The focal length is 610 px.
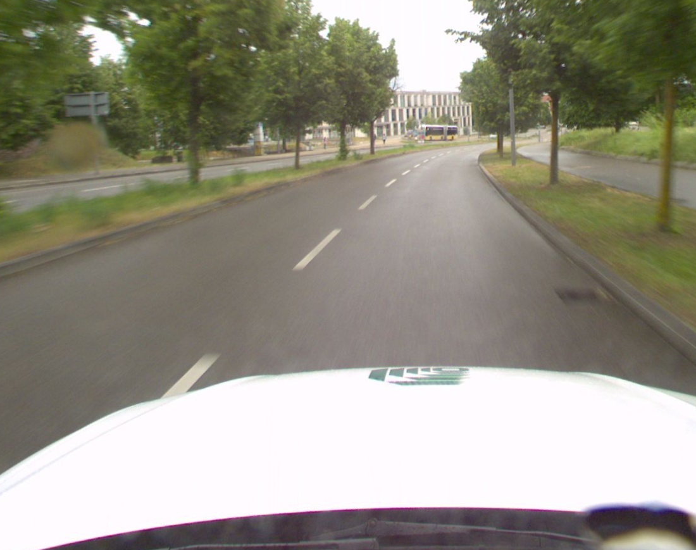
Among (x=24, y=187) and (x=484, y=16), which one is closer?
(x=484, y=16)

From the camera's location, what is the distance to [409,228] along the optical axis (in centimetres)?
997

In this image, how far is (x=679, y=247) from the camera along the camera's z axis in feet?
22.6

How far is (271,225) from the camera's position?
10.9 meters

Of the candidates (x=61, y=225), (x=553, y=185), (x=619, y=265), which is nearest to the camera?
(x=619, y=265)

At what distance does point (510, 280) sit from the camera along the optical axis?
254 inches

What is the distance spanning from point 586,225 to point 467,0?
7.41 meters

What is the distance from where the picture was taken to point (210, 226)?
35.5ft

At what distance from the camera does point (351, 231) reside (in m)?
9.92

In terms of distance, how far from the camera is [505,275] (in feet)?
21.9

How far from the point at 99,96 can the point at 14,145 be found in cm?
383

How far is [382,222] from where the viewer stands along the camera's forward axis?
429 inches

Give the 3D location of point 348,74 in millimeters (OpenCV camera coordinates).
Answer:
(38, -8723, 26301)

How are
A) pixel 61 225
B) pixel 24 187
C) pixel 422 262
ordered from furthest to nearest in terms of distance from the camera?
pixel 24 187, pixel 61 225, pixel 422 262

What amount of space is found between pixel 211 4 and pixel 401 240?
29.2 feet

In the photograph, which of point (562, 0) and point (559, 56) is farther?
point (559, 56)

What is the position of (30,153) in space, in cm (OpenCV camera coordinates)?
(-1601, -626, 3246)

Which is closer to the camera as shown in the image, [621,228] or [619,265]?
[619,265]

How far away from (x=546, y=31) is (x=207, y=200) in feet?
27.7

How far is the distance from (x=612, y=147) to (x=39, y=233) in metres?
27.3

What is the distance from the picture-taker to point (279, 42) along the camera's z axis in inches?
682

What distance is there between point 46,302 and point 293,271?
2.41 meters

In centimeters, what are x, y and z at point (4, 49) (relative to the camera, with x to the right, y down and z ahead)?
(-451, -294, 815)
